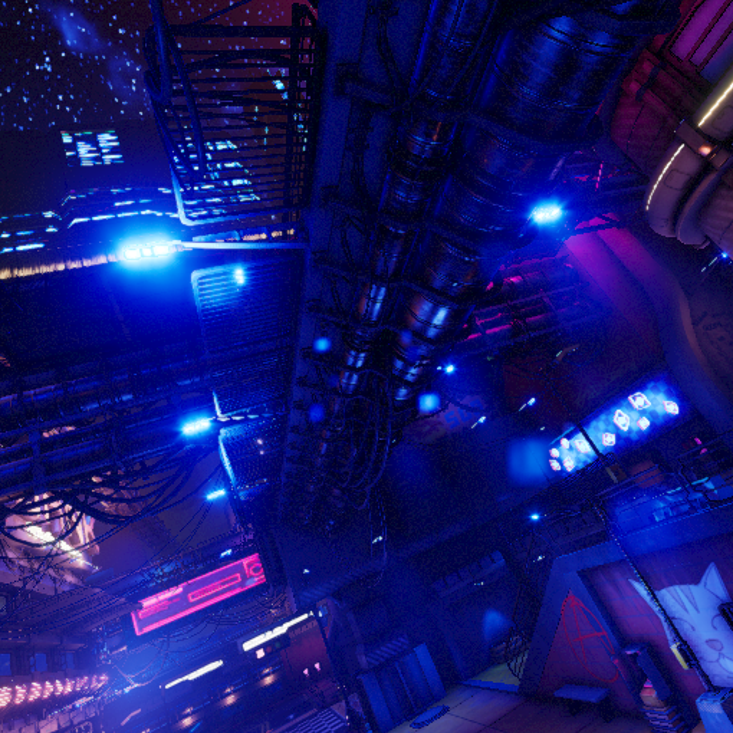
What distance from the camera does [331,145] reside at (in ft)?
23.8

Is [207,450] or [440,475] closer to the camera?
[207,450]

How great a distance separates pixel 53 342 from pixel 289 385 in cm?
1049

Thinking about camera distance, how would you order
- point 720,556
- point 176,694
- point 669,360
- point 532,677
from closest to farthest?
point 720,556, point 532,677, point 669,360, point 176,694

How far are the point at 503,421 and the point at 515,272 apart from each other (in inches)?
485

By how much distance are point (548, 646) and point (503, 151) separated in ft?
57.5

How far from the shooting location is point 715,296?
25249mm

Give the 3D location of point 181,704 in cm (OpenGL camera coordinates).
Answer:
(-2270, -4162, -5644)

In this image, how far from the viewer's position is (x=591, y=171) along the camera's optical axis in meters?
22.0

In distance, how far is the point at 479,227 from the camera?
7.96 metres

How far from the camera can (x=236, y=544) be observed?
146 feet

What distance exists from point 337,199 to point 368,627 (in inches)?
1031

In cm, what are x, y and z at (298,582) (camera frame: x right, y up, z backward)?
(-392, -1243, -2641)

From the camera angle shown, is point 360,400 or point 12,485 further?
point 12,485

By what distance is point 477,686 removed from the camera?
23.7 metres

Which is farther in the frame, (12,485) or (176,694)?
(176,694)

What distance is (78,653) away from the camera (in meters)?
33.9

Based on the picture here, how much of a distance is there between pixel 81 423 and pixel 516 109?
1948cm

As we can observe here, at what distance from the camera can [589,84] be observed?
5.95 m

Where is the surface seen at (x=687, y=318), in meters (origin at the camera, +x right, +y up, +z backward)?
(16.36, 2.46, -23.36)

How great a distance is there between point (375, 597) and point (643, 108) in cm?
2711

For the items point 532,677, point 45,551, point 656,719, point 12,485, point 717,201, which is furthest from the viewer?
point 45,551

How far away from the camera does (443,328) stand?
34.0ft
